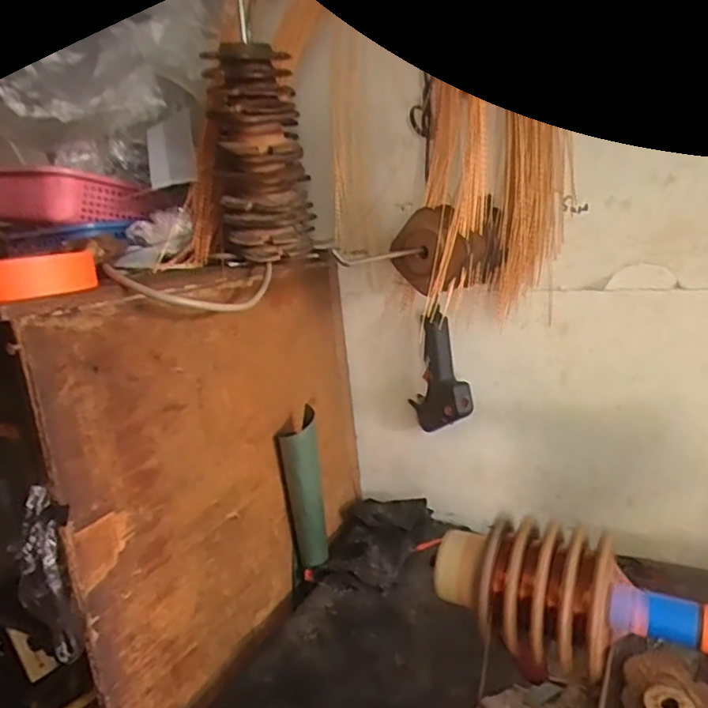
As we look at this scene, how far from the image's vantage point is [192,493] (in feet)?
1.635

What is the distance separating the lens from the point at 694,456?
595 mm

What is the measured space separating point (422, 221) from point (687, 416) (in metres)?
0.320

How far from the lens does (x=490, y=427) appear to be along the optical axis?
2.255 feet

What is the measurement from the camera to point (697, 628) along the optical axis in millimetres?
286

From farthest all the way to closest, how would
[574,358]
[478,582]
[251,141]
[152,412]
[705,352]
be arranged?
[574,358] > [705,352] > [251,141] > [152,412] > [478,582]

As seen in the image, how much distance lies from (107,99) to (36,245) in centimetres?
15.0

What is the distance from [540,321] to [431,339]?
4.35 inches

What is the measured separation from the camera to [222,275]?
53.1 centimetres

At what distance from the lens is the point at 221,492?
53.2 cm

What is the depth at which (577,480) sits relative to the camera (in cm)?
66.1

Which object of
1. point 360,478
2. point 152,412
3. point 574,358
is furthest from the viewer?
point 360,478

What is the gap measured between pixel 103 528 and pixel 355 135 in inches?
17.06

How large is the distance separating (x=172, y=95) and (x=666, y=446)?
0.602 metres

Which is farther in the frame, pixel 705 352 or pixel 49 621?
pixel 705 352

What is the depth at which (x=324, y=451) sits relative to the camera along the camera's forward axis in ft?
2.188

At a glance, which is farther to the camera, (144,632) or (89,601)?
(144,632)

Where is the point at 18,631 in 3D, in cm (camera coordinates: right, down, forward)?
(-43.7, 36.2, 80.2)

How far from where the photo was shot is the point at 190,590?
502mm

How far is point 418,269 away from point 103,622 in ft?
1.184

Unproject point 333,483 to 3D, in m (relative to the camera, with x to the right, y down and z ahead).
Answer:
(-0.023, 0.147, 0.693)

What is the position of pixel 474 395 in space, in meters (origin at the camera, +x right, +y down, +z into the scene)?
(0.132, 0.045, 0.674)

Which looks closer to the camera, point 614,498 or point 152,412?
point 152,412
